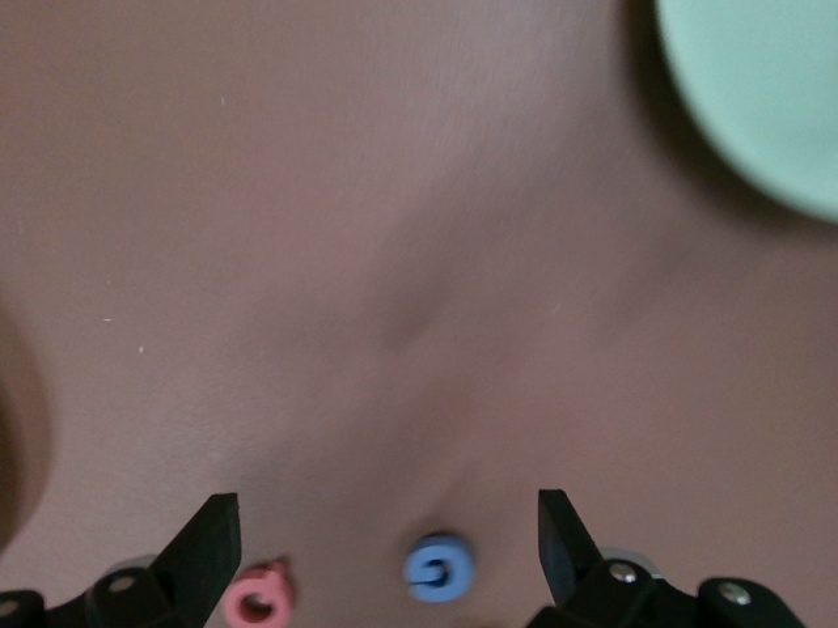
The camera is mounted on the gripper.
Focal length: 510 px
Prompt: Gripper needs to face the mint green plate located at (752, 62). What's the shift across and up/down? No need to be exact.
Response: Right: 15 cm; up: 16 cm

Prompt: Given the gripper's current pointing direction, how far ahead of the fingertips is the mint green plate? No need to be exact.
Response: About 6 cm

